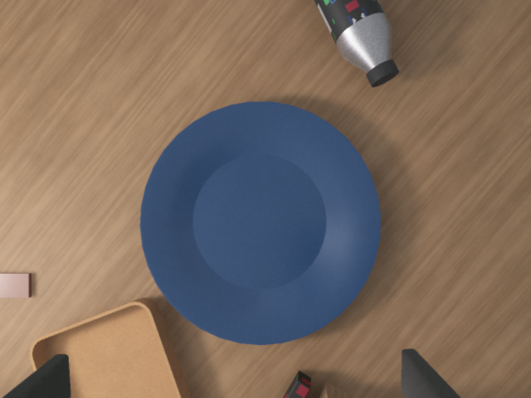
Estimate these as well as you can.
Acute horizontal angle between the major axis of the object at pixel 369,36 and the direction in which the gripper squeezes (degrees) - 66°
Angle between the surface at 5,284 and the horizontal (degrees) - 0°
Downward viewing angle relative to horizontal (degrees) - 82°
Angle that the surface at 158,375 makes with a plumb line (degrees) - 90°
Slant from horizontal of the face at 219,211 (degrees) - 0°
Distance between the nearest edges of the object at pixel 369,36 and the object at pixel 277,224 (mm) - 55 millimetres
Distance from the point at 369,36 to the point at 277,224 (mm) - 211 millimetres
